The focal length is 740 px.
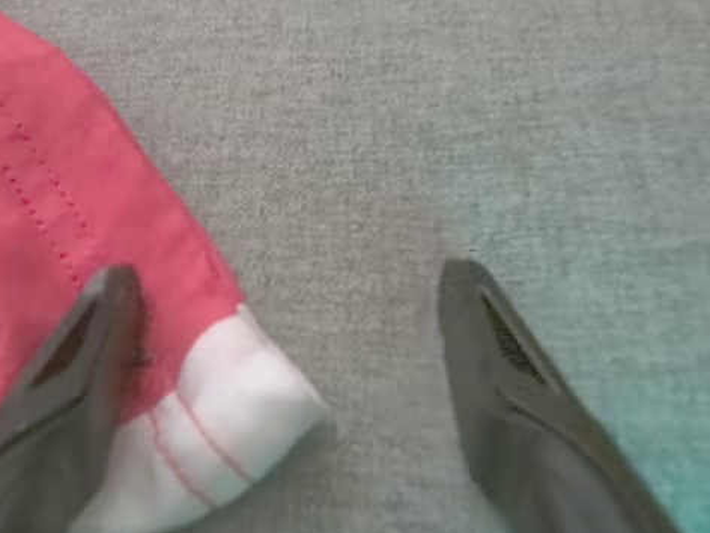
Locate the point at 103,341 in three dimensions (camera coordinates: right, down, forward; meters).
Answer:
(-0.031, 0.009, 0.089)

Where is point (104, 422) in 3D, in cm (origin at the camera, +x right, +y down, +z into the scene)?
(-3.0, 1.8, 8.6)

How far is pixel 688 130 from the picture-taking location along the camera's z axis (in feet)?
0.370

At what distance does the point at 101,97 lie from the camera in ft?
0.384

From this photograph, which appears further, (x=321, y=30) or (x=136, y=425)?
(x=321, y=30)

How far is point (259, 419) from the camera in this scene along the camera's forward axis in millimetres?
89

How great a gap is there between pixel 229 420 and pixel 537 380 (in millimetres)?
36

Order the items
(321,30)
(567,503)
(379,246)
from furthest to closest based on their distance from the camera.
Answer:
(321,30)
(379,246)
(567,503)

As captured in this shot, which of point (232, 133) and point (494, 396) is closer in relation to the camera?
point (494, 396)

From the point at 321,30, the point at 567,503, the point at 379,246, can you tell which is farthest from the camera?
the point at 321,30

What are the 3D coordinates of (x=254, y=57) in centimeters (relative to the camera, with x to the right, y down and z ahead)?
(-1.8, -3.7, 12.8)

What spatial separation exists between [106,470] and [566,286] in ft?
0.208

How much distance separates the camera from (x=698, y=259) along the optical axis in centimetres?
10.2

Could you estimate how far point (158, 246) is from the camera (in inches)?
4.16

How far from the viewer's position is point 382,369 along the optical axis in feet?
0.320

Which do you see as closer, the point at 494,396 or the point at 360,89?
the point at 494,396

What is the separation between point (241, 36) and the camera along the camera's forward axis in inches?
5.15

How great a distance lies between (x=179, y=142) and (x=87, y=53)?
0.031m

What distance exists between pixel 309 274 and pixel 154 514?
3.7cm

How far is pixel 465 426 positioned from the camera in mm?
90

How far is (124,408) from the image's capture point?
3.71 inches

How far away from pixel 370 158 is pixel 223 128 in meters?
0.025

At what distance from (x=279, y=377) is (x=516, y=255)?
3.8cm
